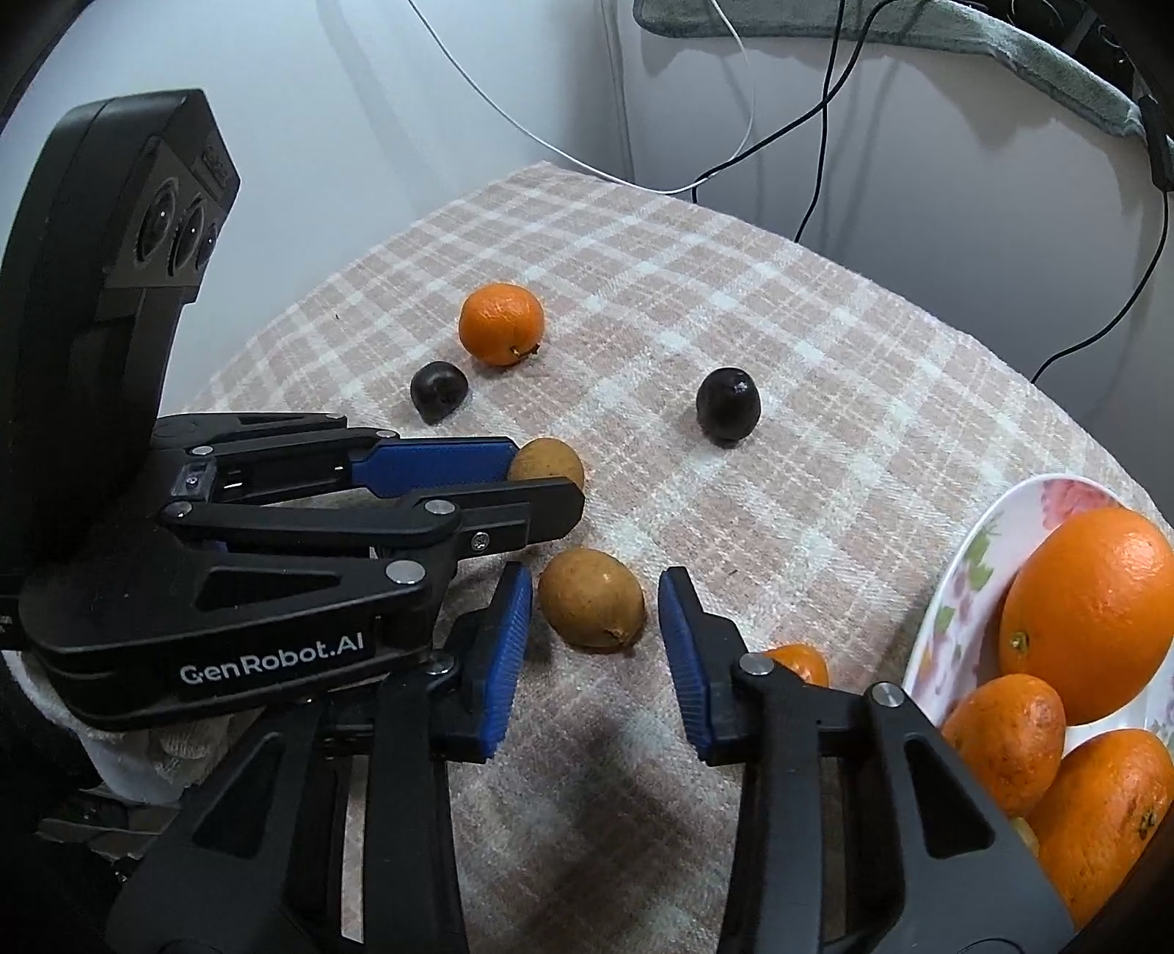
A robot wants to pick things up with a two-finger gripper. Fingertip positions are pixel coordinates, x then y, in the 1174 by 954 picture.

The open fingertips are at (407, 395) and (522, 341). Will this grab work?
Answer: No

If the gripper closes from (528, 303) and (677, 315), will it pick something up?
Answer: No

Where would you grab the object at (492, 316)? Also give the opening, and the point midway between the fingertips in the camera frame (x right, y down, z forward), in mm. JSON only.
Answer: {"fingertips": [[450, 365], [561, 313]], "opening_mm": 55, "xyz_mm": [-38, -56, 194]}

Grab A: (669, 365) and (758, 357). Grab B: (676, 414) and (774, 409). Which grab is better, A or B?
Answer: B

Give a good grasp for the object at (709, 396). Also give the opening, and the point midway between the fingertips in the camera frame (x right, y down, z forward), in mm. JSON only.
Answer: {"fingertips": [[666, 404], [787, 427]], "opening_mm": 45, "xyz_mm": [49, -17, 158]}

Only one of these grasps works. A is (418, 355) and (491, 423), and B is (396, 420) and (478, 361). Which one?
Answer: A

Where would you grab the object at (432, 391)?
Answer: [[414, 362], [473, 431]]

